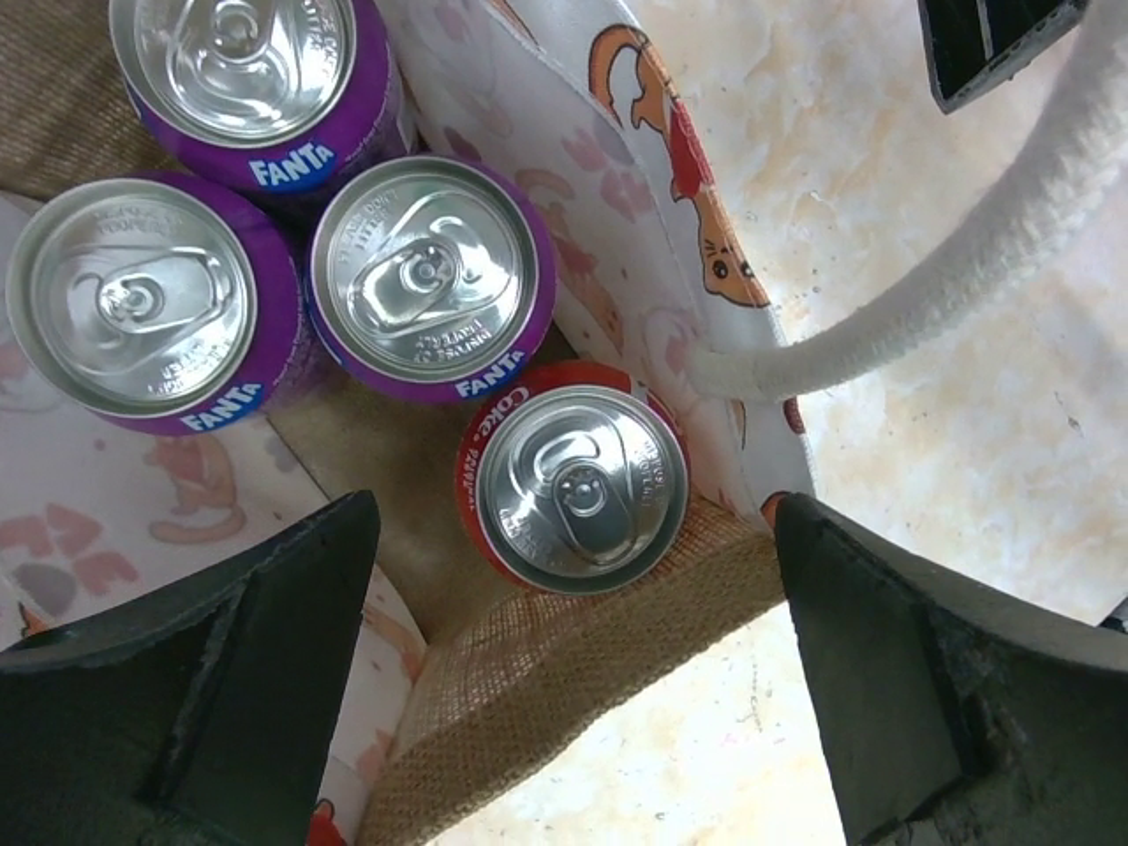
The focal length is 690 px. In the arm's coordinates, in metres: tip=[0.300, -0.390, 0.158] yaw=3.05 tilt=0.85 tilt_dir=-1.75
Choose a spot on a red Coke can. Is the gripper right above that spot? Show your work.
Red Coke can: pixel (578, 489)
Going straight down, the gripper lands at: (569, 498)
Gap right in the picture ≈ 0.002 m
Gap up in the picture ≈ 0.003 m
Picture right, in the arm's axes = (cos(yaw), sin(yaw)) = (cos(3.05), sin(3.05)) = (-0.996, 0.091)
Picture up, in the arm's axes = (-sin(yaw), cos(yaw)) = (-0.091, -0.996)
Move = gap right × picture right + gap up × picture up = 0.002 × (-0.996, 0.091) + 0.003 × (-0.091, -0.996) = (-0.002, -0.003) m
Target = tip + move = (0.300, -0.390) + (-0.002, -0.003) = (0.298, -0.393) m
Distance to move = √((-0.002)² + (-0.003)²) = 0.004 m
Lined up (within 0.02 m)? 0.004 < 0.02, so yes
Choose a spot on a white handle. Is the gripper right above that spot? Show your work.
White handle: pixel (915, 298)
Going straight down, the gripper lands at: (569, 498)
Gap right in the picture ≈ 0.038 m
Gap up in the picture ≈ 0.037 m
Picture right, in the arm's axes = (cos(yaw), sin(yaw)) = (cos(3.05), sin(3.05)) = (-0.996, 0.091)
Picture up, in the arm's axes = (-sin(yaw), cos(yaw)) = (-0.091, -0.996)
Move = gap right × picture right + gap up × picture up = 0.038 × (-0.996, 0.091) + 0.037 × (-0.091, -0.996) = (-0.041, -0.033) m
Target = tip + move = (0.300, -0.390) + (-0.041, -0.033) = (0.259, -0.423) m
Distance to move = √((-0.041)² + (-0.033)²) = 0.053 m
Lined up (within 0.02 m)? 0.053 ≥ 0.02, so no
